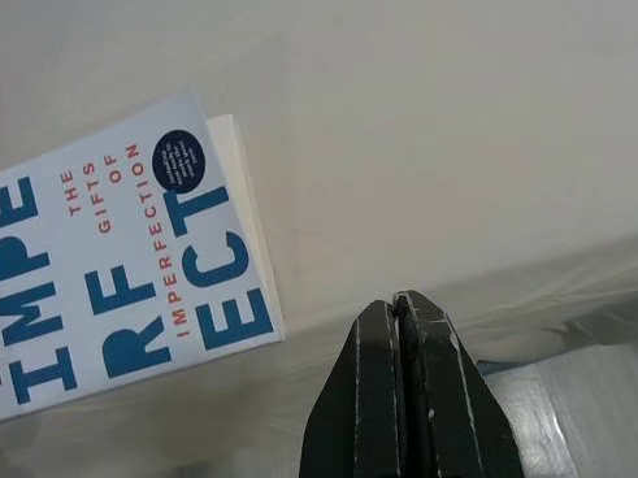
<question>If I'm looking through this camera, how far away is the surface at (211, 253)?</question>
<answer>around 30.8 centimeters</answer>
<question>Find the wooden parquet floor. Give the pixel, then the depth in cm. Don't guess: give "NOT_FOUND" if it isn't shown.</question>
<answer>NOT_FOUND</answer>
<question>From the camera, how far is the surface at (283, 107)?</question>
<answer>around 37.1 centimeters</answer>
